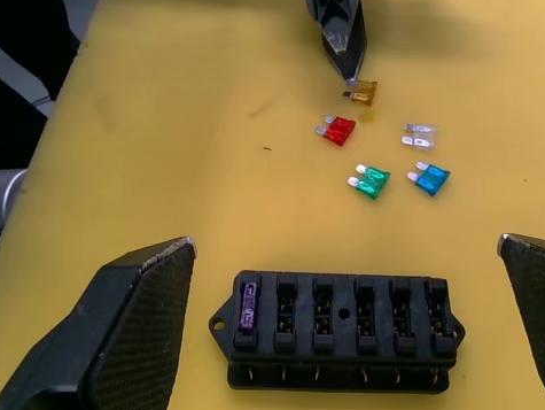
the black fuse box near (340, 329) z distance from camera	7.0 in
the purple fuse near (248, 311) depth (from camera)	7.0 in
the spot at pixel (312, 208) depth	9.2 in
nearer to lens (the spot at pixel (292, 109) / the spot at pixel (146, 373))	the spot at pixel (146, 373)
